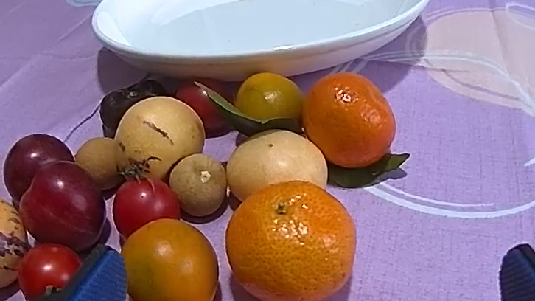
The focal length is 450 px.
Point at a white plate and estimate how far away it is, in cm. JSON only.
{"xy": [239, 12], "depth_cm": 36.6}
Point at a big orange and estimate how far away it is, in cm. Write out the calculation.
Position in the image: (288, 238)
Edges: (225, 243), (354, 243)
Size in pixels = 354 − 225 = 129 px
Actual size ≈ 4.6 cm
Distance from the camera = focal length × actual size ÷ size in pixels = 450 × 4.6 ÷ 129 = 16.0 cm
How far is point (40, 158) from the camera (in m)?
0.194
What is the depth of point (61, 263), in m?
0.156
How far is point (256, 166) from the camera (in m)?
0.192
